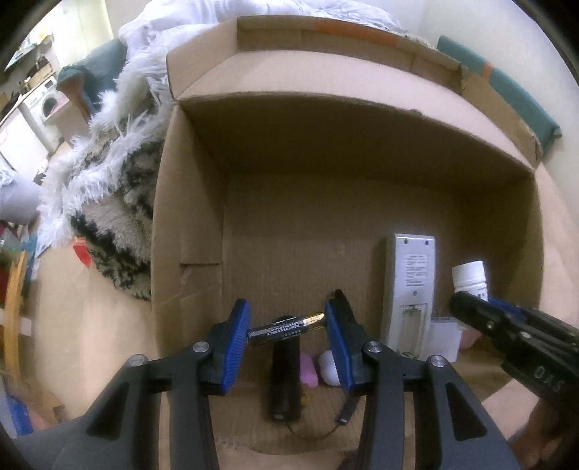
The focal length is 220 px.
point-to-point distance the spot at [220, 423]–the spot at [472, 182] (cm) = 27.8
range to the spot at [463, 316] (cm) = 10.6
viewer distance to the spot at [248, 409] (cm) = 11.6
